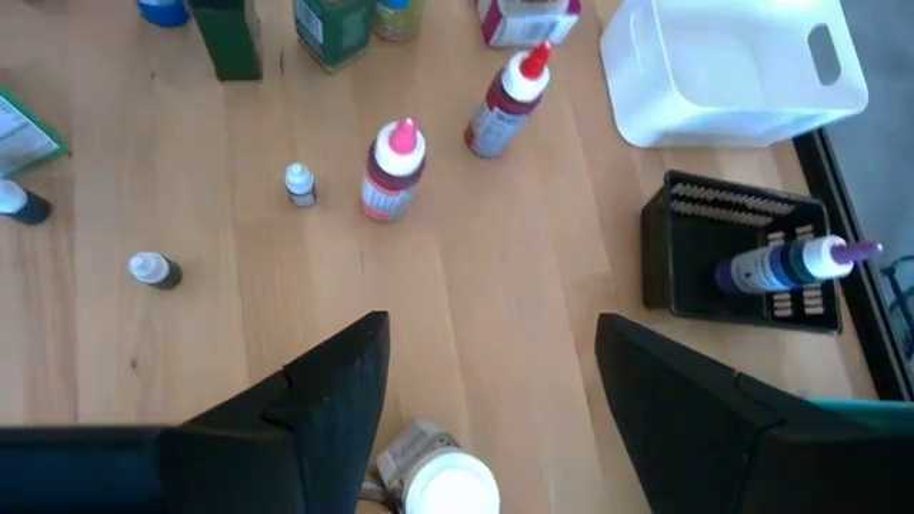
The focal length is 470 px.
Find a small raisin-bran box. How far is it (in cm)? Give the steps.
Position in the image: (529, 30)
Endpoints: (480, 23), (574, 23)
Span in pixels = 574 - 480 = 94 px
Actual span: about 7.9 cm
Distance = focal length * actual span / span in pixels = 470 * 7.9 / 94 = 39.5 cm
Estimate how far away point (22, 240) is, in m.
0.29
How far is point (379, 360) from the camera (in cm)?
9.3
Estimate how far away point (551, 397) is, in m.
0.35
